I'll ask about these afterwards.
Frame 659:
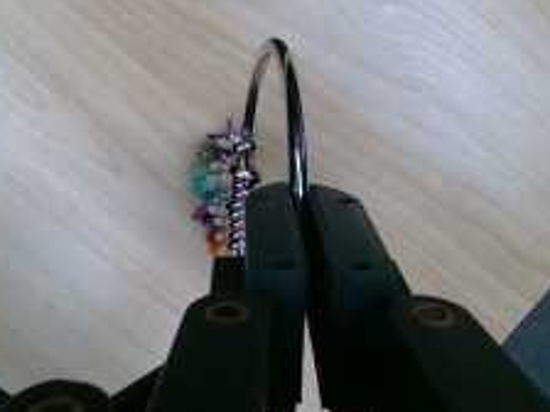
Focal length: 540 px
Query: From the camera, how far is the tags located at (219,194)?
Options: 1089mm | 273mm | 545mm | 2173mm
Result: 273mm
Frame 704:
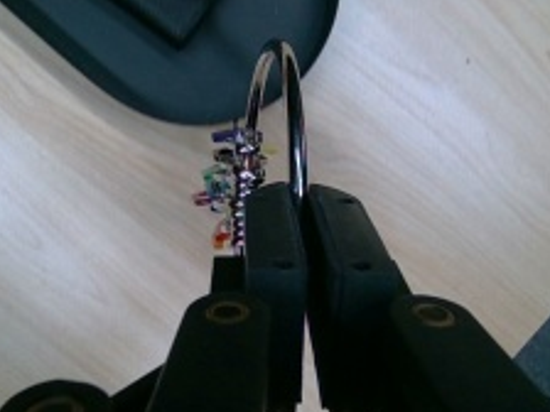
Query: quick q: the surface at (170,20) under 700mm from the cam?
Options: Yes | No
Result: Yes
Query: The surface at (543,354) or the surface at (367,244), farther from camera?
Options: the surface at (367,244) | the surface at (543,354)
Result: the surface at (543,354)
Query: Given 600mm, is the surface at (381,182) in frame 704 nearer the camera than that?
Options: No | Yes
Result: Yes
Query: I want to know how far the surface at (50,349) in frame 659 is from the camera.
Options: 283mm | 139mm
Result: 283mm
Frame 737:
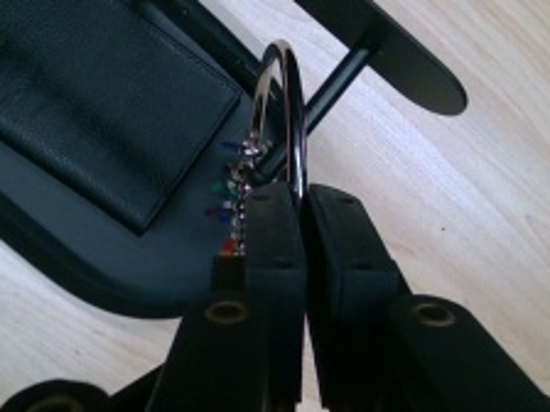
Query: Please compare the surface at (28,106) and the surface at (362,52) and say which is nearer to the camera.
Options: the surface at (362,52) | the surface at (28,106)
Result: the surface at (362,52)
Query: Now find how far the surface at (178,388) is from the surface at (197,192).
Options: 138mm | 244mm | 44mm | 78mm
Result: 244mm
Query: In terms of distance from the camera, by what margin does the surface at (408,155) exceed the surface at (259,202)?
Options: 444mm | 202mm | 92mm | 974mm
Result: 202mm
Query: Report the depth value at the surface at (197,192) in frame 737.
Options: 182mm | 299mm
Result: 299mm
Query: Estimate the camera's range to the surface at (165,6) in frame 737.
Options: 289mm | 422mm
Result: 289mm
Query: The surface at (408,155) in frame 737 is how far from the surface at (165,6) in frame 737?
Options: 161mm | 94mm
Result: 161mm
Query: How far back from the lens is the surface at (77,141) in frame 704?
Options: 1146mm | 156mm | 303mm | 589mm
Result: 303mm
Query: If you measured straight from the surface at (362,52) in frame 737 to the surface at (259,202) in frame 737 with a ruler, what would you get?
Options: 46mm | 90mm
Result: 46mm
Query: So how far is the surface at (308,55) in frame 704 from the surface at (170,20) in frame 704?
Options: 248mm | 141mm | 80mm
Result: 80mm
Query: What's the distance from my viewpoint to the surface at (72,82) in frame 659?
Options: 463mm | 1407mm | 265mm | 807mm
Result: 265mm
